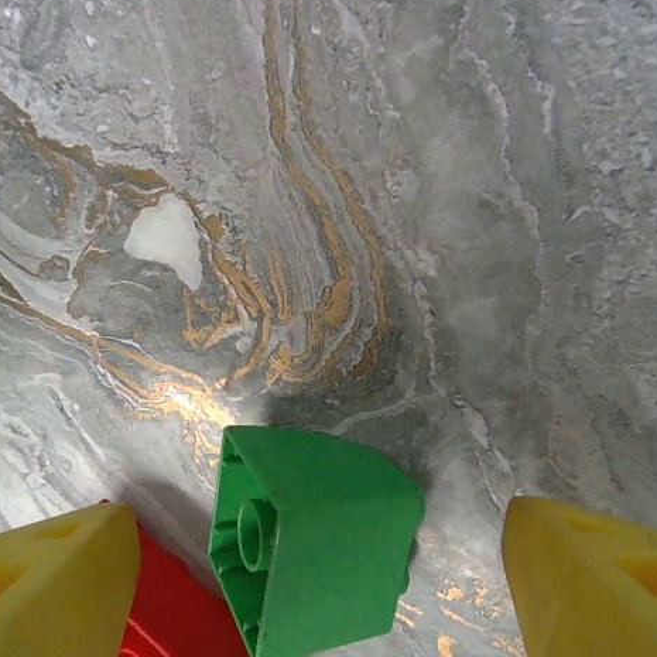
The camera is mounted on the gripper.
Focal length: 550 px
Which way would a fan aimed from the red plastic brick at (166,616) at the small green plastic studded brick at (314,537) push the air, right or left as seen by the camera?
Right.
To drag a cursor across this photo from the red plastic brick at (166,616) to the small green plastic studded brick at (314,537), which way would you move the mouse, right or left?
Right.
